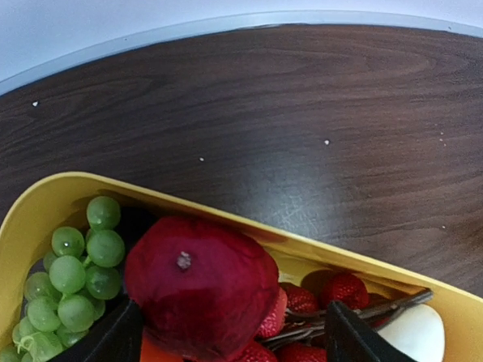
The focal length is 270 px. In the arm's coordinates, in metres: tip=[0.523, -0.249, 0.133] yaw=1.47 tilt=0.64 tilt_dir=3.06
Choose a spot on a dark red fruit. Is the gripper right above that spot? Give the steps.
Dark red fruit: at (201, 278)
Spot straight below the gripper: (233, 317)
Offset right in the image ≈ -0.012 m
Offset up in the image ≈ 0.015 m
Image right, in the arm's axes = (cos(yaw), sin(yaw)) = (cos(1.47), sin(1.47)) = (0.101, 0.995)
Image up, in the arm's axes = (-sin(yaw), cos(yaw)) = (-0.995, 0.101)
Move = offset right · image right + offset up · image up = -0.012 · (0.101, 0.995) + 0.015 · (-0.995, 0.101) = (-0.016, -0.010) m
Target = tip + move = (0.523, -0.249) + (-0.016, -0.010) = (0.507, -0.259) m
Length of the move = √((-0.016)² + (-0.010)²) = 0.019 m
Lined up (within 0.02 m)? 0.019 < 0.02, so yes
